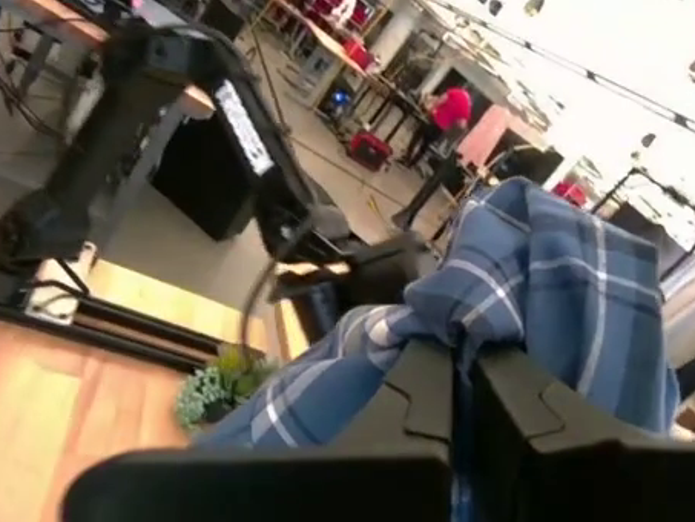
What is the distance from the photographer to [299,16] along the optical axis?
17.441 ft

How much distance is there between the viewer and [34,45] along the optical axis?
2.49m

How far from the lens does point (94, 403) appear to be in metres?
0.64

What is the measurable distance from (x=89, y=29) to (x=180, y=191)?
132.1 cm

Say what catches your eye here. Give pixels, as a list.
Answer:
- shirt (574,295)

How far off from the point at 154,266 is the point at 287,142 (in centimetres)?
207.0

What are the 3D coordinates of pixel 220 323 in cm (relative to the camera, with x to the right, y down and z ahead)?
(-21.5, 10.7, 88.1)

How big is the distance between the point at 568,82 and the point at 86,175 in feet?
15.89

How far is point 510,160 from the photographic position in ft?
13.57

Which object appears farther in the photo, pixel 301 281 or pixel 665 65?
pixel 665 65

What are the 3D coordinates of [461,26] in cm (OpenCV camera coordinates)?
(118.4, -242.7, 508.1)

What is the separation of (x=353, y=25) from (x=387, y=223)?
2.32 m

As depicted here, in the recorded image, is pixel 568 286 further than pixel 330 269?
No

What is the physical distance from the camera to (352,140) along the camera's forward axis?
5513 millimetres

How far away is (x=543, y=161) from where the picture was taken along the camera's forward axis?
413.3 centimetres

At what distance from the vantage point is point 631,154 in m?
4.09

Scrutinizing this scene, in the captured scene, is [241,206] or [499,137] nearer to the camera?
[241,206]

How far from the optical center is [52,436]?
22.54 inches
